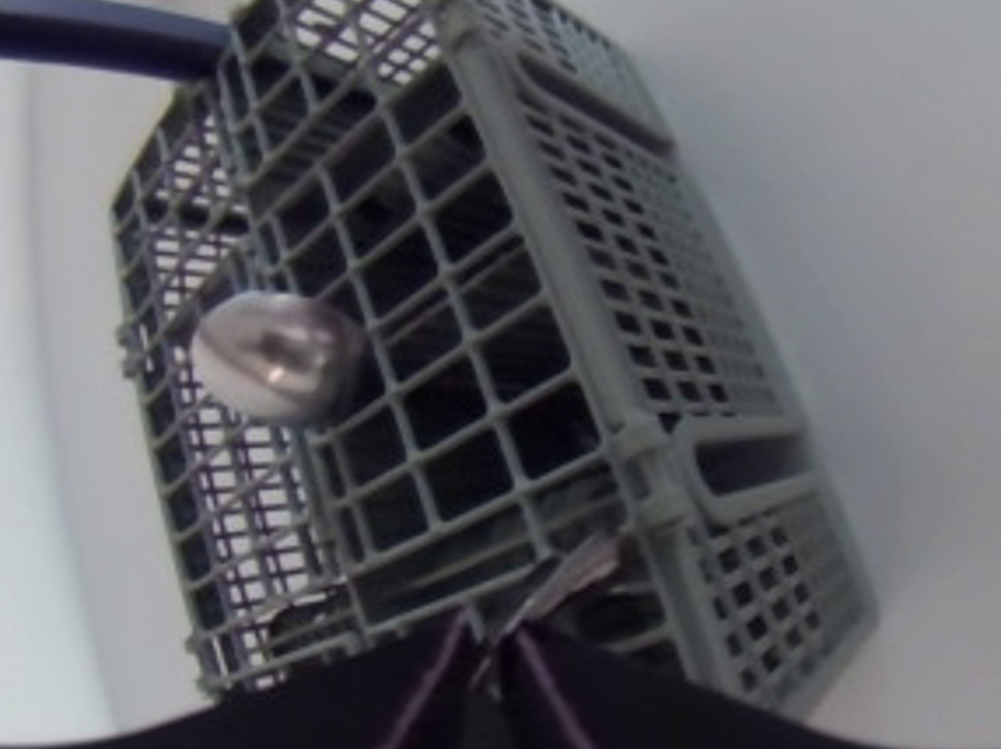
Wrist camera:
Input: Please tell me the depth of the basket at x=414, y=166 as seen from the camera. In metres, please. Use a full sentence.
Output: From the lens, the basket at x=414, y=166 is about 0.152 metres away.
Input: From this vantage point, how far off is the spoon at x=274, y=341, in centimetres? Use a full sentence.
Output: The estimated depth of the spoon at x=274, y=341 from the camera is 15.0 centimetres.
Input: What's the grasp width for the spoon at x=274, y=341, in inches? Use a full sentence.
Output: The breadth of the spoon at x=274, y=341 is about 1.3 inches.
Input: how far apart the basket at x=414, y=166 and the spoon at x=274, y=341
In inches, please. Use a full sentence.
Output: The Euclidean distance from the basket at x=414, y=166 to the spoon at x=274, y=341 measures 1.8 inches.
